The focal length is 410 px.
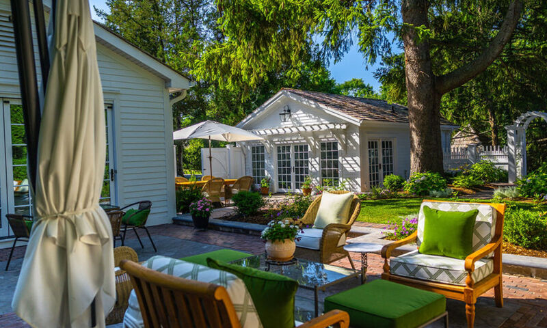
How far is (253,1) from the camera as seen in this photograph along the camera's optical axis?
10.9 metres

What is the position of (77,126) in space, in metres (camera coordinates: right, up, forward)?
(-1.06, 0.20, 2.22)

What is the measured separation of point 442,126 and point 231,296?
729 inches

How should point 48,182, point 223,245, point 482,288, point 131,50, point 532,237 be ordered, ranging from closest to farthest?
point 48,182, point 482,288, point 532,237, point 223,245, point 131,50

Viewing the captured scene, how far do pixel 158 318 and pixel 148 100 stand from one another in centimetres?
803

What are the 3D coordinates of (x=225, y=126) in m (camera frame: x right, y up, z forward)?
(-1.50, 1.16, 12.80)

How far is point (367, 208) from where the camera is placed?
10.5m

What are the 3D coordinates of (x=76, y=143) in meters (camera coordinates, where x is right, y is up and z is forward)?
(-1.06, 0.11, 2.21)

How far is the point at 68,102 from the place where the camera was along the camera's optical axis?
2.18 metres

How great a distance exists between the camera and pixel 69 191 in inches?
86.4

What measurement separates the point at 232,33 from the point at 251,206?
4834mm

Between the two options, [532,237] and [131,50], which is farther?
[131,50]

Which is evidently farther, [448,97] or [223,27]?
[448,97]

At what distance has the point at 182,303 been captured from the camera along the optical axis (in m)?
2.03

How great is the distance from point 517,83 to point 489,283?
13.5m

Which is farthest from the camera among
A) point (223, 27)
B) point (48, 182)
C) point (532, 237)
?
point (223, 27)

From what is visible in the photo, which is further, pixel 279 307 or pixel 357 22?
pixel 357 22

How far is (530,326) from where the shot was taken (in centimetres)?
350

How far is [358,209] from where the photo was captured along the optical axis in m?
5.49

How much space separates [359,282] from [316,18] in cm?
750

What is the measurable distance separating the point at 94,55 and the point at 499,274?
157 inches

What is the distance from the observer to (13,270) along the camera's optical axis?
5.96m

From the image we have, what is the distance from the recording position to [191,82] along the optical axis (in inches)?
394
